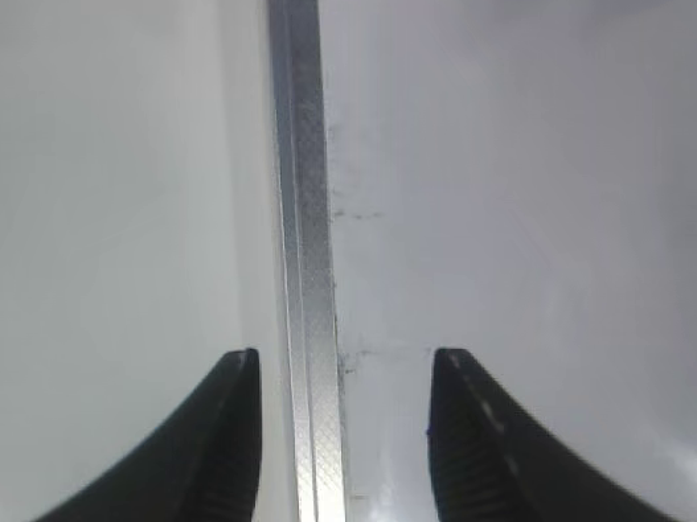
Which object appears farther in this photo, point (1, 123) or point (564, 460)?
point (1, 123)

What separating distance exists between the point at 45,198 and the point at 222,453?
16.2 cm

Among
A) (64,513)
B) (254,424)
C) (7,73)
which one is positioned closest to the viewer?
(64,513)

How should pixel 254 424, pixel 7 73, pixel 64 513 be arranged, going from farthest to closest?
pixel 7 73
pixel 254 424
pixel 64 513

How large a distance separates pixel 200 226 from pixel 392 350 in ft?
0.272

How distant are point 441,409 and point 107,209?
0.508 ft

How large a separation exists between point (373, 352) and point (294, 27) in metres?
0.119

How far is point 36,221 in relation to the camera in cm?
21.9

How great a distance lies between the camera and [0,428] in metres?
0.230

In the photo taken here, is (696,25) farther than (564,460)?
Yes

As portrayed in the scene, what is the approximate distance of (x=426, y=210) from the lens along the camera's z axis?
0.234 metres

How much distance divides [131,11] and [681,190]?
0.679ft

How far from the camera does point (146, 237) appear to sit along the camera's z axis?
22.5 centimetres

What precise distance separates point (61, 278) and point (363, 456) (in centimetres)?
12.6

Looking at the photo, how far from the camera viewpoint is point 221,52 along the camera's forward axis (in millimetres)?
218

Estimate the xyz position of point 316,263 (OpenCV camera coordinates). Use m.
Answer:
(-0.011, 0.001, 0.232)

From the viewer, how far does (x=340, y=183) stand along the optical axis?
228mm

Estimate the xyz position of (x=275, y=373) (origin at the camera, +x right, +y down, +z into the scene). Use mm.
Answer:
(-27, 41, 240)

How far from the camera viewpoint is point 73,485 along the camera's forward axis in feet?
0.779

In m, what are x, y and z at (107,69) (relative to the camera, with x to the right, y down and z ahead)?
(-0.081, -0.064, 0.214)

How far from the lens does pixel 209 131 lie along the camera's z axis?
222 millimetres

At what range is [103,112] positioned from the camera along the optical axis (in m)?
0.216
